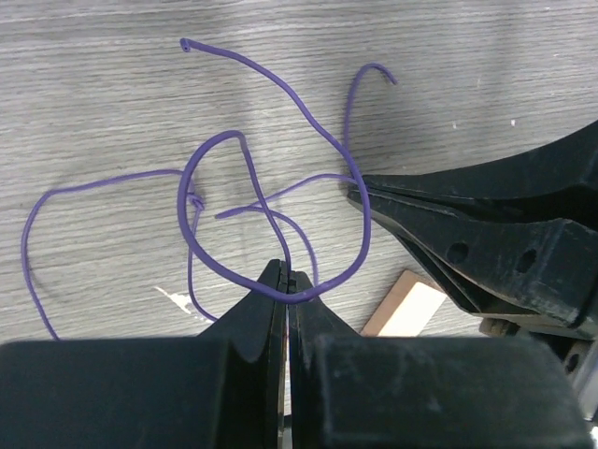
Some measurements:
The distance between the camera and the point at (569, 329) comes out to 0.099 meters.
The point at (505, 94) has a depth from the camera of 0.206 meters.
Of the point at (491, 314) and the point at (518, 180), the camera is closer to the point at (518, 180).
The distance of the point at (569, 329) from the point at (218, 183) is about 0.146 meters.
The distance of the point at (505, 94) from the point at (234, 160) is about 0.141 meters.
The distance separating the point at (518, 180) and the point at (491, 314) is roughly 0.050 meters.
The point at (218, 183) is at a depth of 0.190 meters.
